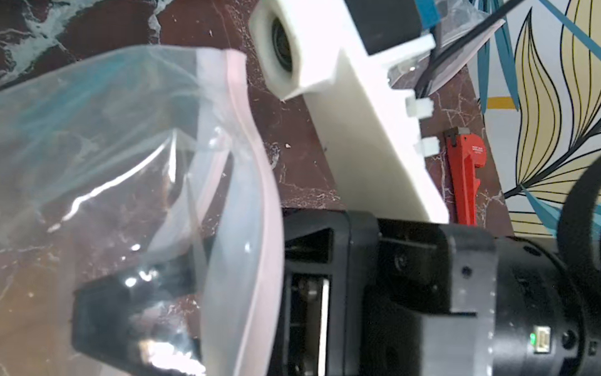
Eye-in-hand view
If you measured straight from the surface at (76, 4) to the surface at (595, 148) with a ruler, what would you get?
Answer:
Straight line: 0.621m.
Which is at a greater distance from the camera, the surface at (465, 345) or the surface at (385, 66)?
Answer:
The more distant is the surface at (385, 66).
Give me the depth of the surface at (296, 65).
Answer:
0.137m from the camera.
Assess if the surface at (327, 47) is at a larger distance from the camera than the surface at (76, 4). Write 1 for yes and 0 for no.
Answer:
0
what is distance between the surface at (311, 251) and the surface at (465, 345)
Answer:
Close to 0.043m.
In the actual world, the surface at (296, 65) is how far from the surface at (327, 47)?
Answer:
Best guess: 0.011m.
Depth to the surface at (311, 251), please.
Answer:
Somewhere near 0.125m.
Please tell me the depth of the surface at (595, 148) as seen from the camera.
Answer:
The surface at (595, 148) sits about 0.607m away.
